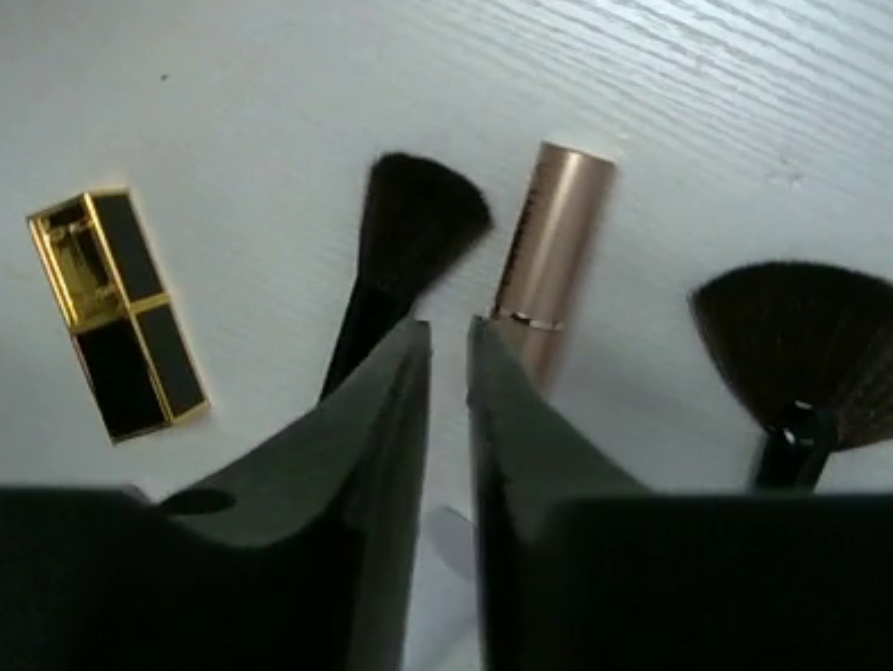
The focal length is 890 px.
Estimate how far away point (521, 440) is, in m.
0.10
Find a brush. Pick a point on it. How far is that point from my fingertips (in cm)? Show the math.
Where the fingertips would meet: at (449, 342), depth: about 14.9 cm
Brush: at (841, 360), depth: about 23.9 cm
Ahead = object depth - fingertip depth = 23.9 - 14.9 = 9.0 cm
Right of the fingertips: about 10.2 cm
Down from the fingertips: about 1.5 cm
Total distance = sqrt(ahead^2 + right^2 + down^2) = sqrt(9.0^2 + 10.2^2 + 1.5^2) = 13.7 cm
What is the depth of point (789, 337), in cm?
24.3
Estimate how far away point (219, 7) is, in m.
0.27
